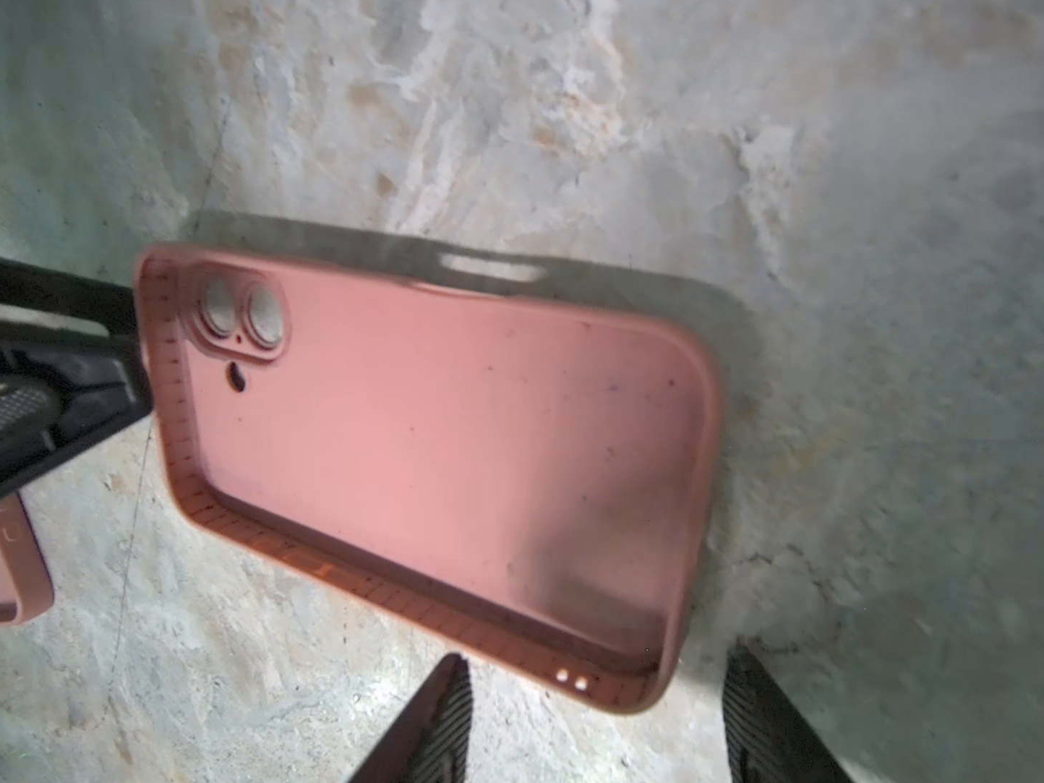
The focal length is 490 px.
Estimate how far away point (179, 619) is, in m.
0.17
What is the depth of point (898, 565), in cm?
8.2
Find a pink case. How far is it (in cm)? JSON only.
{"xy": [461, 450], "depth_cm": 10.9}
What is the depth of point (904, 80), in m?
0.07
